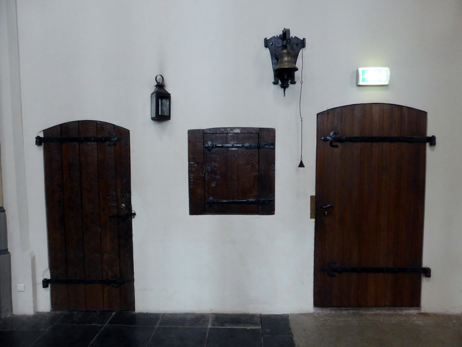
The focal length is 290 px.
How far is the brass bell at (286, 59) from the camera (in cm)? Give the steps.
Endpoints: (274, 68), (298, 68)
Real span ≈ 18.7 cm
Span in pixels = 298 − 274 = 24 px
Distance from the camera = focal length × real span ÷ span in pixels = 290 × 18.7 ÷ 24 = 226.0 cm
